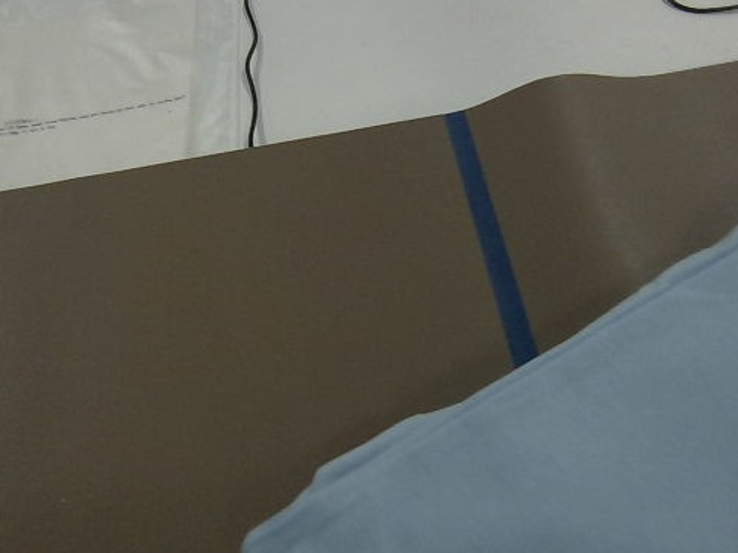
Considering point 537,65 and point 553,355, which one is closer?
point 553,355

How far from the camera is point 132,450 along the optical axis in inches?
10.71

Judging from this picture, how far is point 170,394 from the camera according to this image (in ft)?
0.930

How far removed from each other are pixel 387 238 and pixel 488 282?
4.9 cm

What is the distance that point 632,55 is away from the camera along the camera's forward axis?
51.3 cm

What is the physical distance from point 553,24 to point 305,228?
1.053 ft

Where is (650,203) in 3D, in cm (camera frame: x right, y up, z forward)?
(12.3, 3.2, 31.3)

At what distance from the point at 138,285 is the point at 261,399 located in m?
0.083

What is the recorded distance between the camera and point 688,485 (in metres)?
0.250

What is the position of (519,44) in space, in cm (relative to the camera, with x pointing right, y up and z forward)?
(11.2, 17.3, 52.9)

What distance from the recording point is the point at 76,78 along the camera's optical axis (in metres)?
0.551

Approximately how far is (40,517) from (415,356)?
155 mm

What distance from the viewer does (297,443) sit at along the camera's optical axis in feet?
0.883

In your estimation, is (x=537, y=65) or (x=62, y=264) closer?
(x=62, y=264)

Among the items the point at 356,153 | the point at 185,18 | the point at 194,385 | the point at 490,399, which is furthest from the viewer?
the point at 185,18

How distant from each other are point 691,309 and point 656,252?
3.8 centimetres

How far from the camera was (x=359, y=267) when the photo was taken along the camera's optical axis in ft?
1.011

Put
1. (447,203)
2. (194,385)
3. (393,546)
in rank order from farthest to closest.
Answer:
1. (447,203)
2. (194,385)
3. (393,546)

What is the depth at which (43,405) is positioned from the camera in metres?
0.286

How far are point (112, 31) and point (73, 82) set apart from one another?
64 mm

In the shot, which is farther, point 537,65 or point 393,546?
point 537,65

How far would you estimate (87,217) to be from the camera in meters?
0.338

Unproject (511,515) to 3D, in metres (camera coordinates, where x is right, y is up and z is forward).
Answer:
(0.047, -0.080, 0.239)
